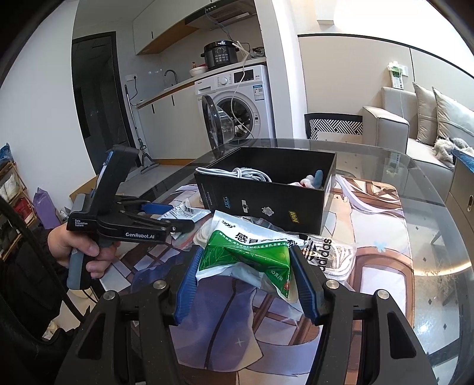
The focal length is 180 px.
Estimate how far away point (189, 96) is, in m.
1.400
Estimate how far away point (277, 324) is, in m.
0.133
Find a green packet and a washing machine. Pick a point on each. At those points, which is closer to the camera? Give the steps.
Green packet: at (247, 251), depth ≈ 10.7 cm
Washing machine: at (252, 114), depth ≈ 115.1 cm
Depths: 10.7 < 115.1
Closer: green packet
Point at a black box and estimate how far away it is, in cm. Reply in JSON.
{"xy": [295, 209], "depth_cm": 19.0}
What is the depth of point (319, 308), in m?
0.063
